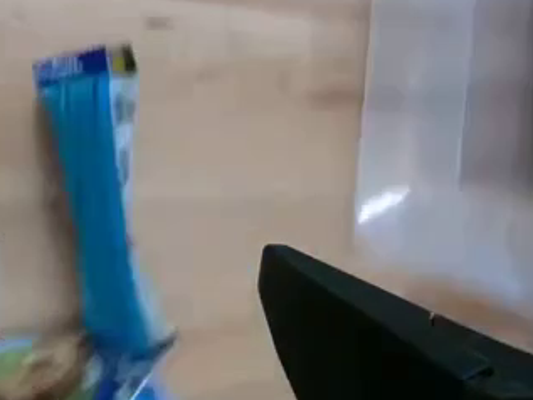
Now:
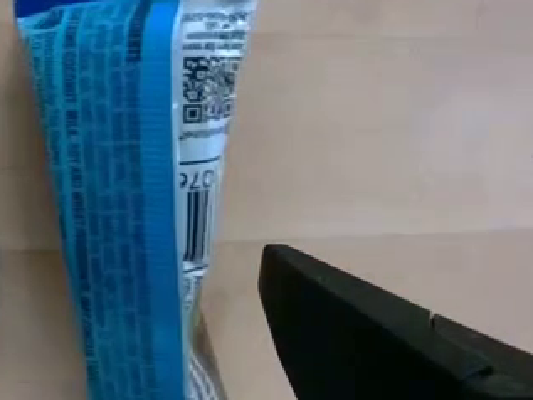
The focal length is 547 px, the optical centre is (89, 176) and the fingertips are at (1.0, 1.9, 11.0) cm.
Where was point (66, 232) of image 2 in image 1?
[68, 189]
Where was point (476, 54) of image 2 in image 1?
[237, 103]
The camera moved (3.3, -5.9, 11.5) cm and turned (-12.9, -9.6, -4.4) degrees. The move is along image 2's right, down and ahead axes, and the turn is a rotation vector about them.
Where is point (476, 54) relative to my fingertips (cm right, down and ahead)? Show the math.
Same point in image 1: (237, 103)
Lens distortion: small
Corrected for the turn = (237, 103) rotated by (12.9, 9.6, 4.4) degrees = (365, -21)
Disparity in x = 365 − 476 = -111 px
Pixels from centre = 365 − 89 = 276 px
Depth = (focal length × move right − pixels from centre × move ahead) ÷ disparity = (547 × 3.3 − 276 × 11.5) ÷ (-111) = (1805.1 − 3174) ÷ (-111) = -1368.9 ÷ (-111) = 12.3 cm
Right of the camera = (x − centre x) × depth ÷ focal length = (476 − 89) × 12.3 ÷ 547 = 8.7 cm
Down from the camera = (y − centre y) × depth ÷ focal length = (54 − 176) × 12.3 ÷ 547 = -2.7 cm
From the fingertips = (right, down, depth) − fingertips = (8.7, -2.7, 12.3) − (1.0, 1.9, 11.0) = (7.7, -4.6, 1.3) cm
Between the fingers? no
